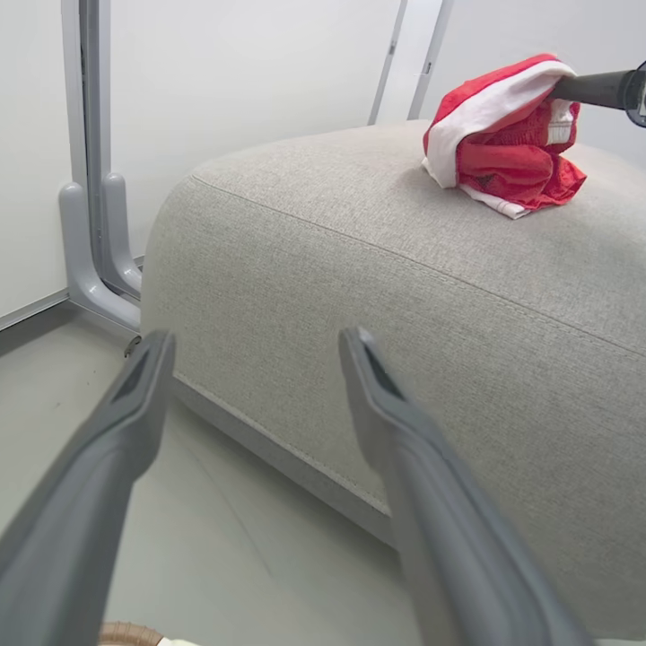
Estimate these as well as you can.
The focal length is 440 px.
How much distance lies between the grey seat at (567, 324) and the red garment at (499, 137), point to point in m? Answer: 0.155
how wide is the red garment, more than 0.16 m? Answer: no
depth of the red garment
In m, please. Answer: 0.339
